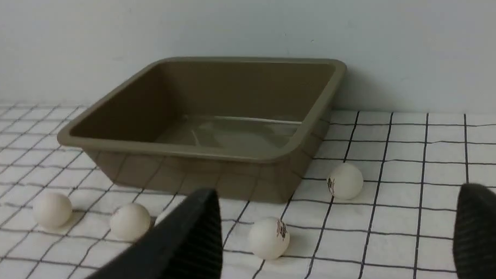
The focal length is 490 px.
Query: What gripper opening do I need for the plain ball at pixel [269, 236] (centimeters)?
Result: I'd say 3.9 cm.
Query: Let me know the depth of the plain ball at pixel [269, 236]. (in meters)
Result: 0.461 m.
